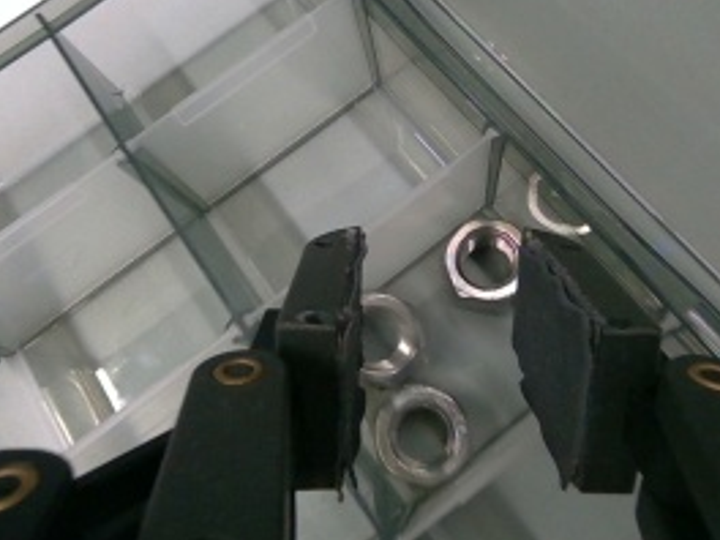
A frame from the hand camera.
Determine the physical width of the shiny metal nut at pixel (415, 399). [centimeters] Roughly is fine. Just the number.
2
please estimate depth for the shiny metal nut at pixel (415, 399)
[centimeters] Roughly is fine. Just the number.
14
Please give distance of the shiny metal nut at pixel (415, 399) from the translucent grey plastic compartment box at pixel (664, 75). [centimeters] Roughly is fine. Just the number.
11
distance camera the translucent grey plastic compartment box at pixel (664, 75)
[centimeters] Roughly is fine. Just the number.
16
